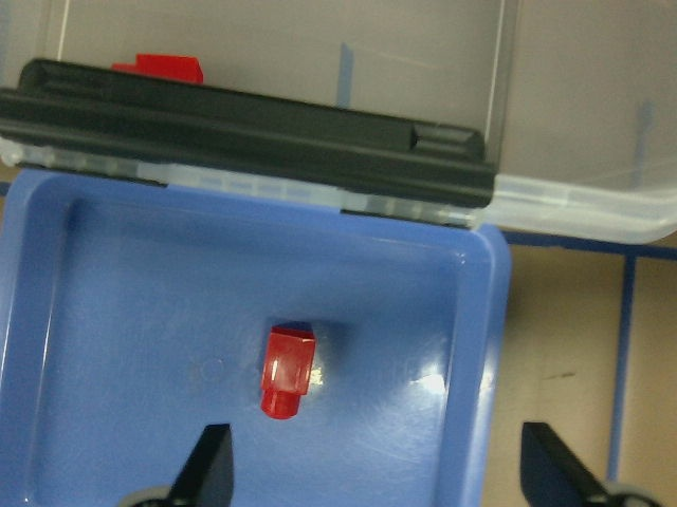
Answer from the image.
Q: what's the forward distance to the blue tray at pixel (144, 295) from the fingertips along the tool axis
A: approx. 17.8 cm
Q: How much lateral travel brings the tool tip in line with the blue tray?
A: left by 14.8 cm
